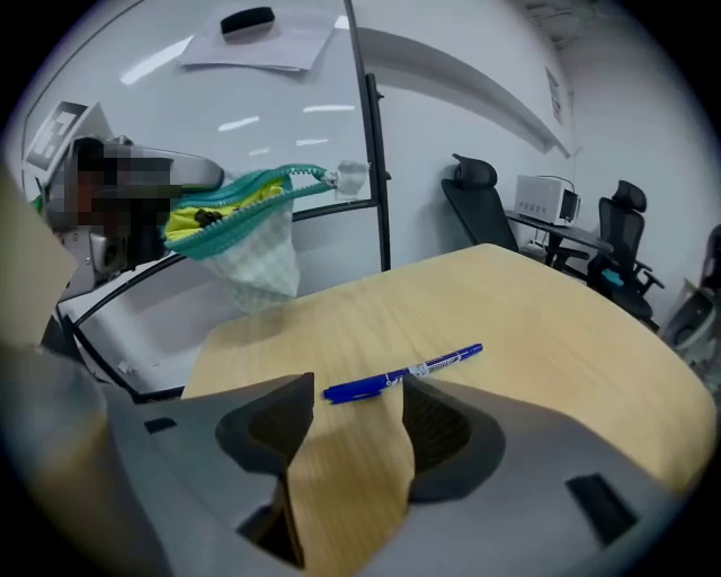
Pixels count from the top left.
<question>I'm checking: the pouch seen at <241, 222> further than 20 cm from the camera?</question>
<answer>No.</answer>
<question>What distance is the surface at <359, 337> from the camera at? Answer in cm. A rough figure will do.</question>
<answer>18</answer>
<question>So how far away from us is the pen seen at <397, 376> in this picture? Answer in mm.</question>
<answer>123</answer>
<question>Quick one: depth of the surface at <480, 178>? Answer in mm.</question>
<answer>634</answer>
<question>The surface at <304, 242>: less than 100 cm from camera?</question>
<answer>Yes.</answer>
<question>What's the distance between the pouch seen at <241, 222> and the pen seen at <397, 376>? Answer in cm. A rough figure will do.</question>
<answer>15</answer>
